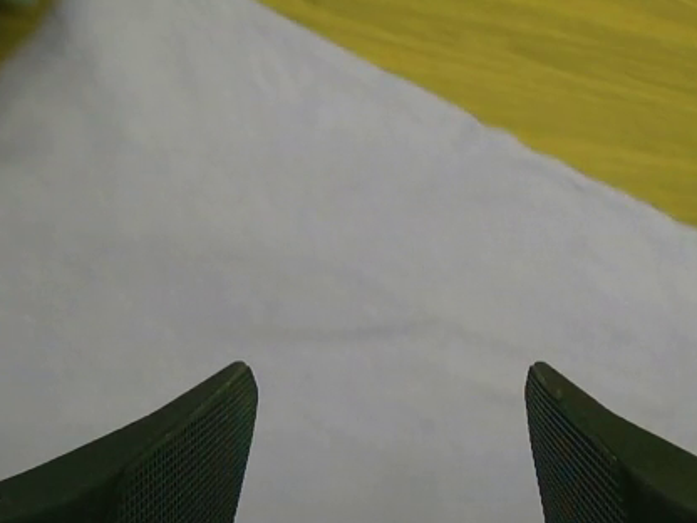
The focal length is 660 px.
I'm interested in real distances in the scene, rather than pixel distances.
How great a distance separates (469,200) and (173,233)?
0.140m

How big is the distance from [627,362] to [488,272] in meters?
0.084

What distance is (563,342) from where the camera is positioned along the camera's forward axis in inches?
12.18

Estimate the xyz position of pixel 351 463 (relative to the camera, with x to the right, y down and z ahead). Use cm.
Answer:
(0.1, 8.6, 27.7)

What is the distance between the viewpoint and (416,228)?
314 millimetres

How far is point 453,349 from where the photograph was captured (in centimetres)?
29.9

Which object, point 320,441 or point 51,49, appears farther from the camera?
point 51,49

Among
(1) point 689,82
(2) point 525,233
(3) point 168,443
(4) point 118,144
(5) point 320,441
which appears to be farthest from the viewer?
(1) point 689,82

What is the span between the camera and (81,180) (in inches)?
11.46

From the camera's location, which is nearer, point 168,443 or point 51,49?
point 168,443

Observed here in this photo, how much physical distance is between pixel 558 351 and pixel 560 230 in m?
0.063

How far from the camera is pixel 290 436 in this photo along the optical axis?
0.906 ft

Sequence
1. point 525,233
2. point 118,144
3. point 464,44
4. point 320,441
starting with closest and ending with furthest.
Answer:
point 320,441, point 118,144, point 525,233, point 464,44

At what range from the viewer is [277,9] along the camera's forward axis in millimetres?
335

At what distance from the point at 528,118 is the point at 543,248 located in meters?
0.073

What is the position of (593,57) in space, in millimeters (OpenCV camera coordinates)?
(140, -116, 366)

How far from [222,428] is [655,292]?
0.901ft

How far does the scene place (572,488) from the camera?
0.337 ft

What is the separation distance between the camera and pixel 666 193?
0.349 meters

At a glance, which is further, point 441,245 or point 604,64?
point 604,64

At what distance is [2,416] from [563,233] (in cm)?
26.2

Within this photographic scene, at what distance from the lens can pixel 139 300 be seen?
281 millimetres

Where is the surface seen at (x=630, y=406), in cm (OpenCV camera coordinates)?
(13.8, 7.1, 30.6)
